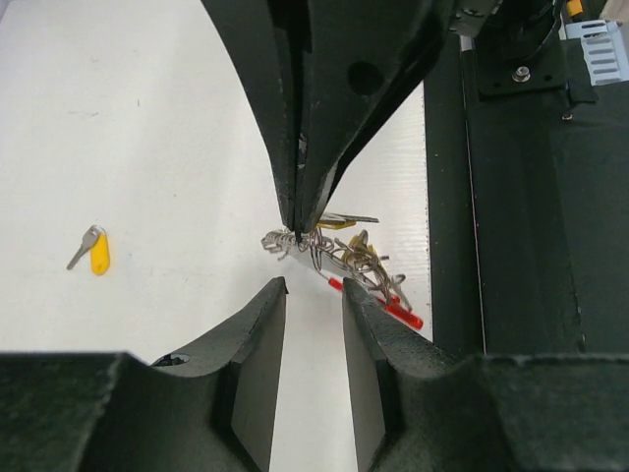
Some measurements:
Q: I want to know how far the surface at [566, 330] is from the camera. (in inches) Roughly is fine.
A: About 10 inches
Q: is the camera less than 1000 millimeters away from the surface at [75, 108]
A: Yep
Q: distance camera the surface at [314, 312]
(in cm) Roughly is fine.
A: About 32 centimeters
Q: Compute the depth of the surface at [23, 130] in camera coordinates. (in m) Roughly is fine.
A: About 0.53 meters
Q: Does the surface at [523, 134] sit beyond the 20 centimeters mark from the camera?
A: Yep
